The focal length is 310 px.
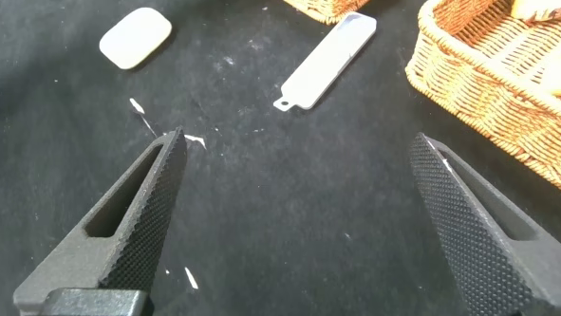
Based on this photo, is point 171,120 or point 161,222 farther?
point 171,120

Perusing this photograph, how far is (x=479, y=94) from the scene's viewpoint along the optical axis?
0.779 ft

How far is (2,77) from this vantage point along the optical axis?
16.79 inches

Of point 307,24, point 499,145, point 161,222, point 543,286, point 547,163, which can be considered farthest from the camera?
point 307,24

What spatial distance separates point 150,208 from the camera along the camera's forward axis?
9.3 centimetres

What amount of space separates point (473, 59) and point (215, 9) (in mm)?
313

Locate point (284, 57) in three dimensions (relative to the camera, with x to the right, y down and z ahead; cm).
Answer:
(0.4, -11.2, 34.3)

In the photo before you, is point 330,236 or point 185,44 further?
point 185,44

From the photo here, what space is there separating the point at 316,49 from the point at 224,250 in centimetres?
22.3

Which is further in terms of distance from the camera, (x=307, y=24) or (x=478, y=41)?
(x=307, y=24)

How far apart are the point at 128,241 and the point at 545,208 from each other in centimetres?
27.8

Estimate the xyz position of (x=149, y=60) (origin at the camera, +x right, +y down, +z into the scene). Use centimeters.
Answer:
(-16.5, -12.3, 38.4)

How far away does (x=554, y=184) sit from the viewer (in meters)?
0.23

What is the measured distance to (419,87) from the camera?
28.9cm

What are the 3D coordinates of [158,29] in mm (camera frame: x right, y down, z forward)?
(-154, -162, 385)

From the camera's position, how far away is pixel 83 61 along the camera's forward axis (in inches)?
16.12

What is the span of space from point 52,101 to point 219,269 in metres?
0.32

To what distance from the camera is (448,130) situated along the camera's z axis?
0.27m

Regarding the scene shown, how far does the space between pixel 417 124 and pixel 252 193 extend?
0.524 ft

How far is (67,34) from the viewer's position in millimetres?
443

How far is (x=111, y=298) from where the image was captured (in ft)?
0.21

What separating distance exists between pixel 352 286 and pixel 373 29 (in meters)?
0.25

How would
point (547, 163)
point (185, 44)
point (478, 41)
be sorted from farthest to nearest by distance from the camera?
point (185, 44), point (478, 41), point (547, 163)
